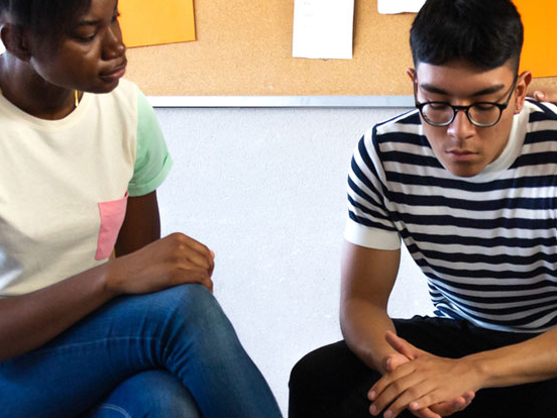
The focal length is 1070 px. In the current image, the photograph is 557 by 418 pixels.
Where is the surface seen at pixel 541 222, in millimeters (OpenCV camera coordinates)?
(412, 21, 1643)

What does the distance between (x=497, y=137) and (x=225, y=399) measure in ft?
2.06

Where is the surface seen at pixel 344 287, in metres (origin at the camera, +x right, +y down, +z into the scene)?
(0.11, 0.13, 1.77)

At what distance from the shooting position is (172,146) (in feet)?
9.46

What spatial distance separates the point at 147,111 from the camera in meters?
1.80

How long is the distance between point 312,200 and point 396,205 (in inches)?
40.1

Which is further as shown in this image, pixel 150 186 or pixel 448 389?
pixel 150 186

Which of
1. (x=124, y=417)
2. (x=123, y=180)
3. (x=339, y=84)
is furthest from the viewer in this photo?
(x=339, y=84)

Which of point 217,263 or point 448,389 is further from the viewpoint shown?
point 217,263

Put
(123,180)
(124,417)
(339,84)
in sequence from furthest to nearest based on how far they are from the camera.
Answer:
(339,84) > (123,180) > (124,417)

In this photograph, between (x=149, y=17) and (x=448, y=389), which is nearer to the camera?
(x=448, y=389)

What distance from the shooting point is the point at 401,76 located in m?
2.55

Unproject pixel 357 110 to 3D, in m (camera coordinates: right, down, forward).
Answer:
(0.20, -0.24, 2.65)

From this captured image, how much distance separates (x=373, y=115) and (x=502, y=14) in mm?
1023

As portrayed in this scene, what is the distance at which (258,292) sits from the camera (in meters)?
2.86

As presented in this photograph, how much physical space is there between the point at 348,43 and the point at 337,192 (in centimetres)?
38

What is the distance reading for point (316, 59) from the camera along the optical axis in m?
2.64

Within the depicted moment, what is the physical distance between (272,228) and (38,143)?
126 centimetres

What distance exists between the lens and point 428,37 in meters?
1.62

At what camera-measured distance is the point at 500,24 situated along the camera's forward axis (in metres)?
1.60

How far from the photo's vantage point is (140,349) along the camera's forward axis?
1377 mm

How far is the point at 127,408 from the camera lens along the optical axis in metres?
1.38

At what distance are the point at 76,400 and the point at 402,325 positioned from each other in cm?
59
